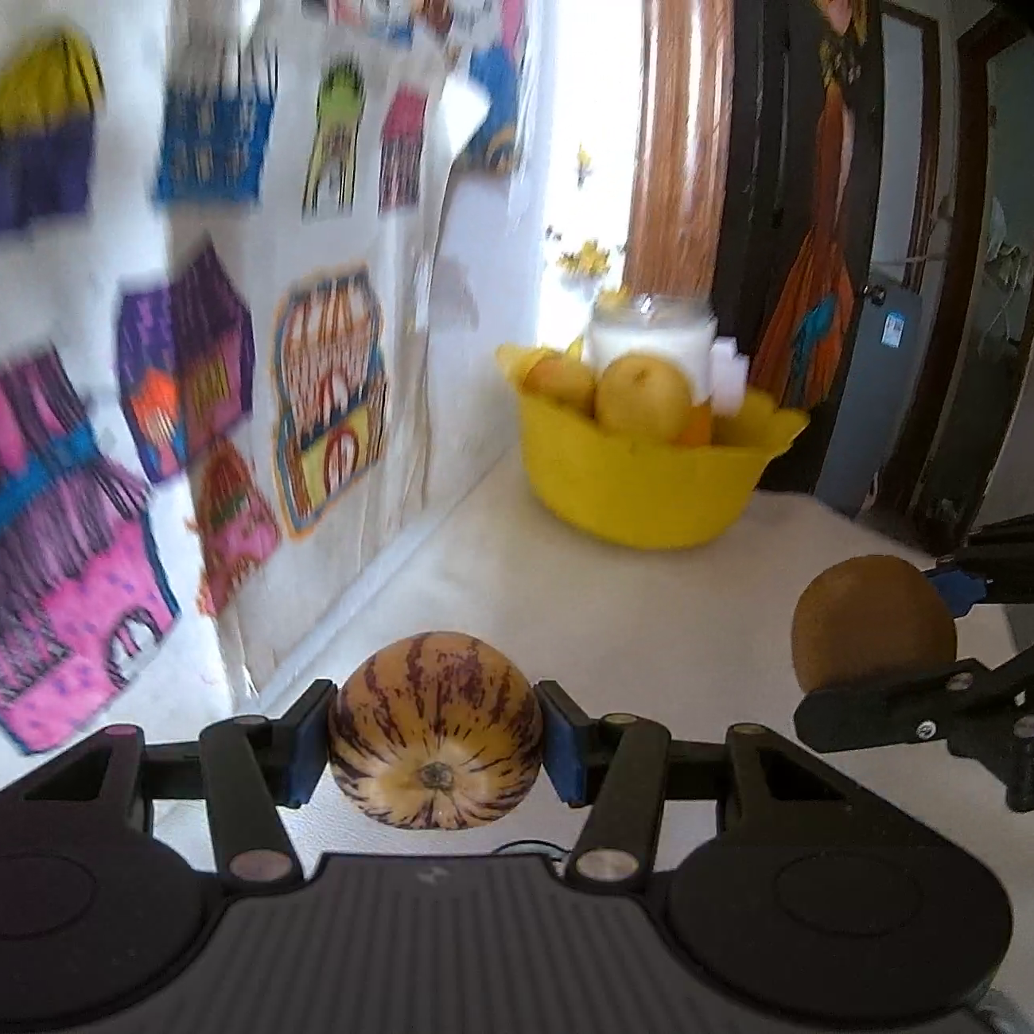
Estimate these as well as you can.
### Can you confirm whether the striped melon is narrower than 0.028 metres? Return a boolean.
false

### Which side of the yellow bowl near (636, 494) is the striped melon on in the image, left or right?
left

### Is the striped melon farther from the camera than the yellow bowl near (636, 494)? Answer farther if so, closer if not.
closer

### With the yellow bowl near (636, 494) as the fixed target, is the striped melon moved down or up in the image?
up

